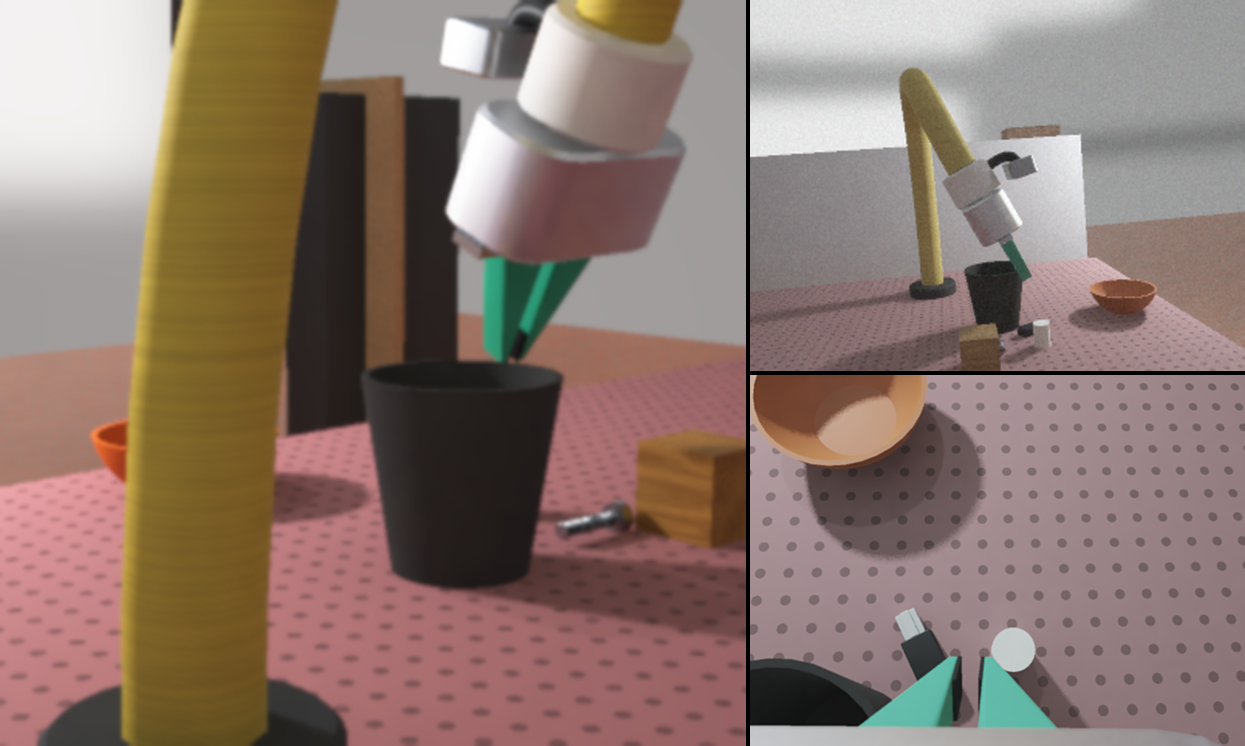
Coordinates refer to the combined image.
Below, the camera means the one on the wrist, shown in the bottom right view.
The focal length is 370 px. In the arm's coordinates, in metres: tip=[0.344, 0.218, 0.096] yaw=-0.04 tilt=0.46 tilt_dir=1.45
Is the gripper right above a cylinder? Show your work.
Cylinder: pixel (1013, 649)
Going straight down, the gripper lands at: (976, 672)
Gap right in the picture ≈ 0.019 m
Gap up in the picture ≈ 0.011 m
Picture right, in the arm's axes = (cos(yaw), sin(yaw)) = (cos(-0.04), sin(-0.04)) = (0.999, -0.040)
Picture up, in the arm's axes = (-sin(yaw), cos(yaw)) = (0.040, 0.999)
Move = gap right * picture right + gap up * picture up = 0.019 * (0.999, -0.040) + 0.011 * (0.040, 0.999) = (0.019, 0.010) m
Goal = tip + move = (0.344, 0.218) + (0.019, 0.010) = (0.363, 0.228) m
Distance to move = sqrt(0.019^2 + 0.010^2) = 0.021 m
Lined up (within 0.02 m)? 0.021 >= 0.02, so no
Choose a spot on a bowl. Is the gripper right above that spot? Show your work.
Bowl: pixel (836, 415)
Going straight down, the gripper lands at: (976, 672)
Gap right in the picture ≈ -0.097 m
Gap up in the picture ≈ 0.163 m
Picture right, in the arm's axes = (cos(yaw), sin(yaw)) = (cos(-0.04), sin(-0.04)) = (0.999, -0.040)
Picture up, in the arm's axes = (-sin(yaw), cos(yaw)) = (0.040, 0.999)
Move = gap right * picture right + gap up * picture up = -0.097 * (0.999, -0.040) + 0.163 * (0.040, 0.999) = (-0.090, 0.167) m
Goal = tip + move = (0.344, 0.218) + (-0.090, 0.167) = (0.254, 0.385) m
Distance to move = sqrt((-0.090)^2 + 0.167^2) = 0.190 m
Lined up (within 0.02 m)? 0.190 >= 0.02, so no
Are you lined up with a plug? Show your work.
Plug: pixel (919, 644)
Going straight down, the gripper lands at: (976, 672)
Gap right in the picture ≈ -0.032 m
Gap up in the picture ≈ 0.015 m
Picture right, in the arm's axes = (cos(yaw), sin(yaw)) = (cos(-0.04), sin(-0.04)) = (0.999, -0.040)
Picture up, in the arm's axes = (-sin(yaw), cos(yaw)) = (0.040, 0.999)
Move = gap right * picture right + gap up * picture up = -0.032 * (0.999, -0.040) + 0.015 * (0.040, 0.999) = (-0.031, 0.016) m
Goal = tip + move = (0.344, 0.218) + (-0.031, 0.016) = (0.313, 0.234) m
Distance to move = sqrt((-0.031)^2 + 0.016^2) = 0.035 m
Lined up (within 0.02 m)? 0.035 >= 0.02, so no
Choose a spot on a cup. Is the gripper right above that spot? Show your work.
Cup: pixel (799, 696)
Going straight down, the gripper lands at: (976, 672)
Gap right in the picture ≈ -0.083 m
Gap up in the picture ≈ -0.011 m
Picture right, in the arm's axes = (cos(yaw), sin(yaw)) = (cos(-0.04), sin(-0.04)) = (0.999, -0.040)
Picture up, in the arm's axes = (-sin(yaw), cos(yaw)) = (0.040, 0.999)
Move = gap right * picture right + gap up * picture up = -0.083 * (0.999, -0.040) + (-0.011) * (0.040, 0.999) = (-0.083, -0.008) m
Goal = tip + move = (0.344, 0.218) + (-0.083, -0.008) = (0.261, 0.210) m
Distance to move = sqrt((-0.083)^2 + (-0.008)^2) = 0.083 m
Lined up (within 0.02 m)? 0.083 >= 0.02, so no
